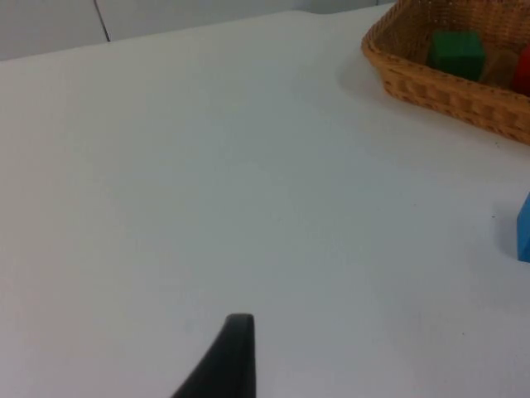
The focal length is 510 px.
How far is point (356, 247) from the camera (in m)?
0.47
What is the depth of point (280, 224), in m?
0.50
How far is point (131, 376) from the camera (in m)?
0.41
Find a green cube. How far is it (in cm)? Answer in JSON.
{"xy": [457, 53], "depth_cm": 54.8}
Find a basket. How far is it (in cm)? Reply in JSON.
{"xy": [396, 43], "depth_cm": 61.4}
